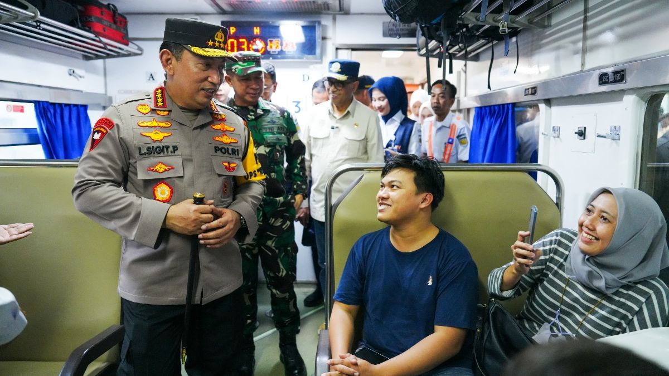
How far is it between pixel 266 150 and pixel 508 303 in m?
1.74

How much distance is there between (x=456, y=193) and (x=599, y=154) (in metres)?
1.10

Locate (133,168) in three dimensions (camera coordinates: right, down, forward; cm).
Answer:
(-80, -8, 170)

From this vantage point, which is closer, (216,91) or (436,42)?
(216,91)

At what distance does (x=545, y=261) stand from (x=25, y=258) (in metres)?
2.44

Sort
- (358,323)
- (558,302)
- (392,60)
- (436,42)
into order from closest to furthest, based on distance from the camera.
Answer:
(558,302), (358,323), (436,42), (392,60)

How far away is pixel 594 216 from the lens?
166cm

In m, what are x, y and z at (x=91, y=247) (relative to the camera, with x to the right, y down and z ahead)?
(-1.20, 0.29, 2.12)

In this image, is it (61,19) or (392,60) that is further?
(392,60)

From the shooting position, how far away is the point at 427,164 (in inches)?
78.9

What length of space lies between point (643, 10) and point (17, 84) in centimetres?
467

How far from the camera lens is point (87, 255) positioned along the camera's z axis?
2.12m

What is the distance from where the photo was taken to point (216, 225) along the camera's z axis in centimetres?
167

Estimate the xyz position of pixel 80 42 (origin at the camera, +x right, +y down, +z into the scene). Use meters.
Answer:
(-2.52, -1.44, 4.26)

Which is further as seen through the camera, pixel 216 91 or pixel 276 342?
pixel 276 342

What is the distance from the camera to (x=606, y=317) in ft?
5.22

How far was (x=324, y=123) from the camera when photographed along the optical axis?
3.54 m

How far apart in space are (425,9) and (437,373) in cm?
202

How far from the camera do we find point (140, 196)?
172cm

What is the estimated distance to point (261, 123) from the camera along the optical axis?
2.90 meters

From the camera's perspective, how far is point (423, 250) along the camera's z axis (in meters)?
1.86

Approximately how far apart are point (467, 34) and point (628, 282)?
240 centimetres

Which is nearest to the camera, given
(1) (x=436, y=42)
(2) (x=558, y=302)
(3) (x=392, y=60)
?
(2) (x=558, y=302)
